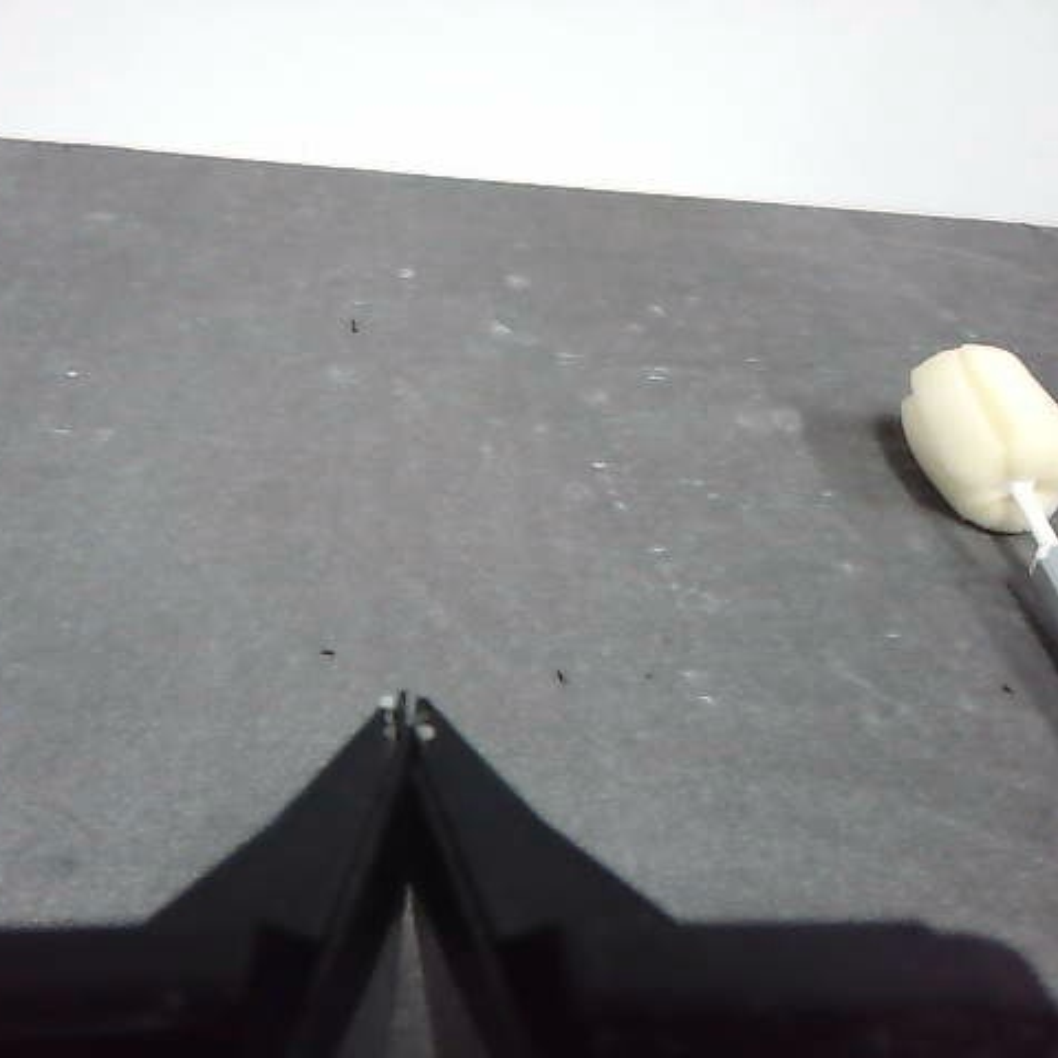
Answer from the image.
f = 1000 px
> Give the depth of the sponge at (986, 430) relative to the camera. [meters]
0.38 meters
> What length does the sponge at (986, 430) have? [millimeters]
79 millimeters
